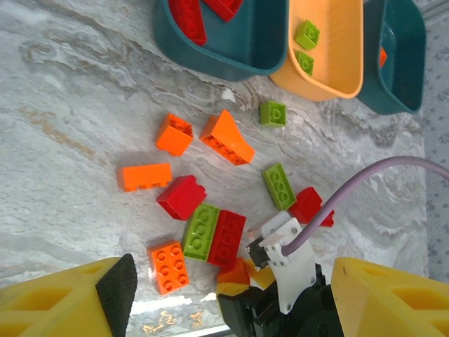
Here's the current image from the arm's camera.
1. Is the lime-green square plastic brick at pixel [307, 33] located left or right of the gripper in the camera view?
right
2. keeping the gripper still, which horizontal direction in the frame should the red lego at pixel [181, 198] go to line up with it?
right
3. Which direction, right or left, would a robot push the green brick at pixel [275, 177] to get it to the red lego at pixel [181, 198]?
left
4. Taking the red lego at pixel [181, 198] as the starting point, is the lime-green square plastic brick at pixel [307, 33] up or down in the frame?
up
5. compared to the lime-green square plastic brick at pixel [307, 33], is the red lego at pixel [181, 198] farther from or closer to the camera?
closer
